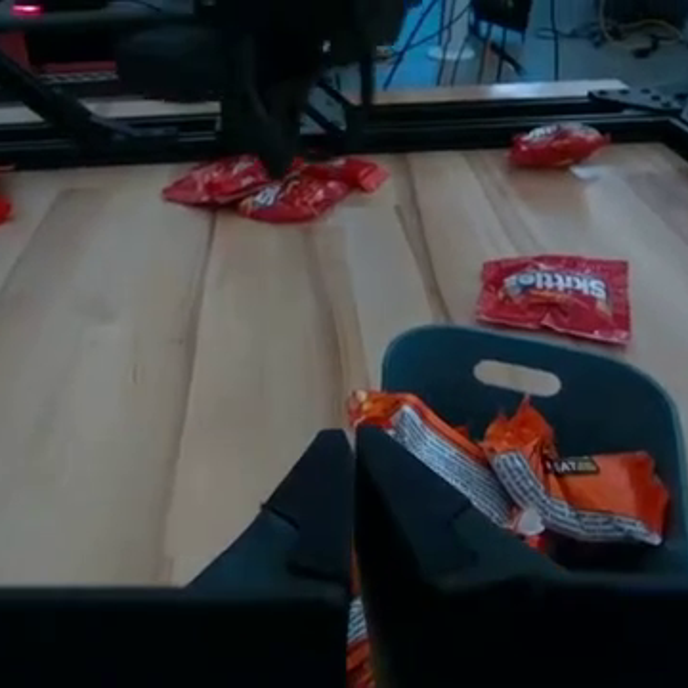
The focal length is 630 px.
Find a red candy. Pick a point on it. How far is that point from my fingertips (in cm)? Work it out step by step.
Where the fingertips would meet: at (335, 455), depth ≈ 10.9 cm
Red candy: at (557, 293), depth ≈ 35.2 cm
Ahead = object depth - fingertip depth = 35.2 - 10.9 = 24.3 cm
Right of the fingertips ≈ 14.9 cm
Down from the fingertips ≈ -5.0 cm
Total distance = √(ahead² + right² + down²) = √(24.3² + 14.9² + (-5.0)²) = 28.9 cm
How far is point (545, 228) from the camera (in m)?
0.436
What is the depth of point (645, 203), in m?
0.457
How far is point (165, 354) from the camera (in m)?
0.345
